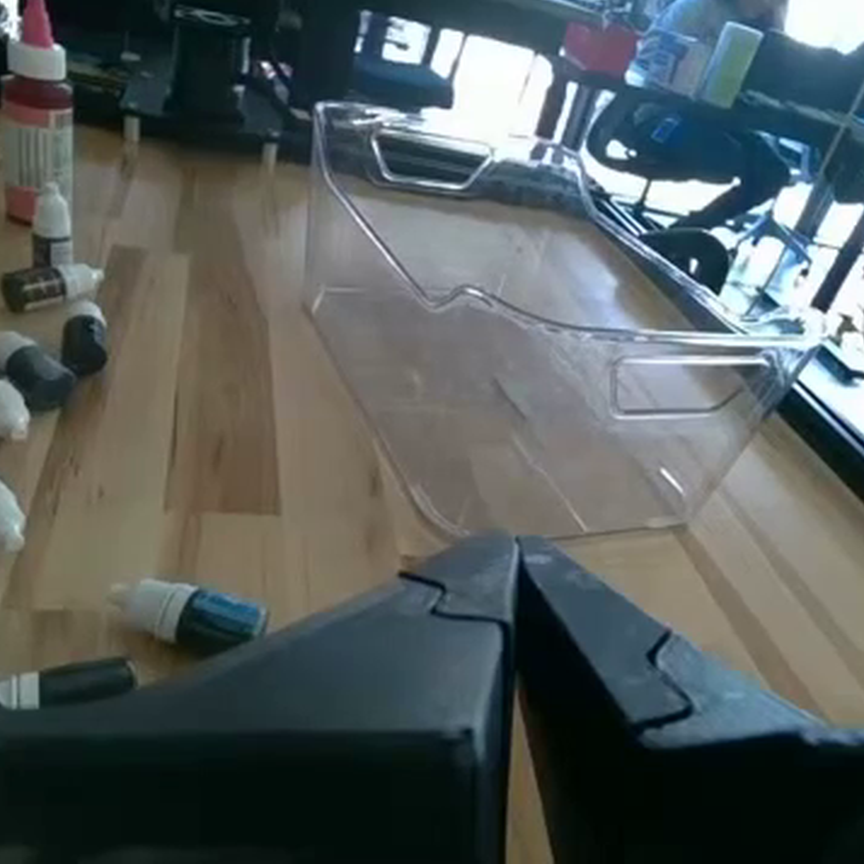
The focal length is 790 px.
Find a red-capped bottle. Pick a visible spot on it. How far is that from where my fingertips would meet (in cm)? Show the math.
Where the fingertips would meet: pixel (522, 561), depth ≈ 10.9 cm
Red-capped bottle: pixel (35, 90), depth ≈ 41.4 cm
Forward = object depth - fingertip depth = 41.4 - 10.9 = 30.5 cm
Right of the fingertips ≈ -23.0 cm
Down from the fingertips ≈ -19.8 cm
Total distance = sqrt(forward^2 + right^2 + down^2) = sqrt(30.5^2 + (-23.0)^2 + (-19.8)^2) = 43.0 cm
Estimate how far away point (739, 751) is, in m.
0.04
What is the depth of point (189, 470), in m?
0.31
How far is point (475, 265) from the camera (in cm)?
57.9
